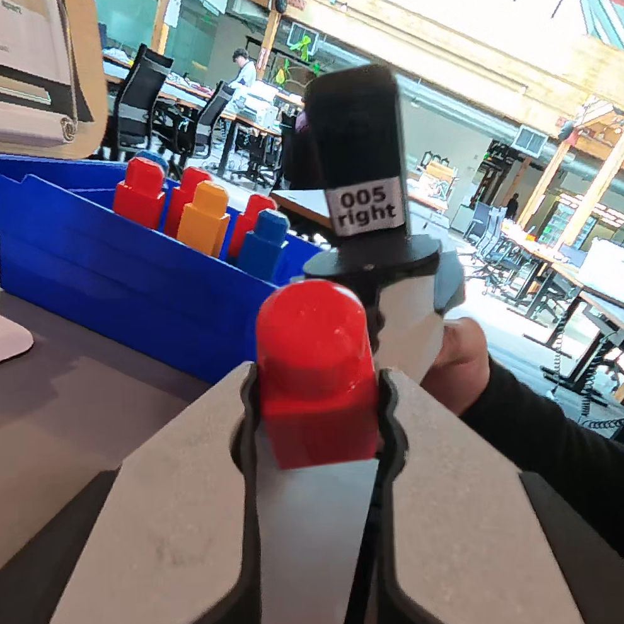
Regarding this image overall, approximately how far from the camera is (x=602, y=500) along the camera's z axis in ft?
1.141

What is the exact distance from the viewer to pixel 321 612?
9.33 inches

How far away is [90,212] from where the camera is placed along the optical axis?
395mm

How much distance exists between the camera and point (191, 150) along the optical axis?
4714 millimetres

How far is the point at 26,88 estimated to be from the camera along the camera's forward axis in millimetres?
323

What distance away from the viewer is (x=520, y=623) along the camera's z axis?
0.060 m

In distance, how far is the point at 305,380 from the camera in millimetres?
120

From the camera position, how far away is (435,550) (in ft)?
0.234
